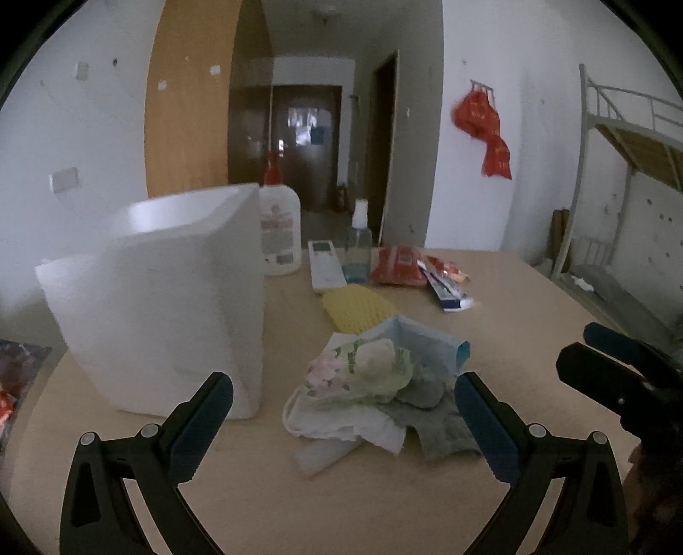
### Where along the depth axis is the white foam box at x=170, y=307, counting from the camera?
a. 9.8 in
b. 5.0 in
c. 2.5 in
b

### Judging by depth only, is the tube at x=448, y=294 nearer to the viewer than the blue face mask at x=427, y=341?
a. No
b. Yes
a

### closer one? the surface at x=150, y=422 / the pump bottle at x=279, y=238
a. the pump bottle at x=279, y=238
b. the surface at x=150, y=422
b

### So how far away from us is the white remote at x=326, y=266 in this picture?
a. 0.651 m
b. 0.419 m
b

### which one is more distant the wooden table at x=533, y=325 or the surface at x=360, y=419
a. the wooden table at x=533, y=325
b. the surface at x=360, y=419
a

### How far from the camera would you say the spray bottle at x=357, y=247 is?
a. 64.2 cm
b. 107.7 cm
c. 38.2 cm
c

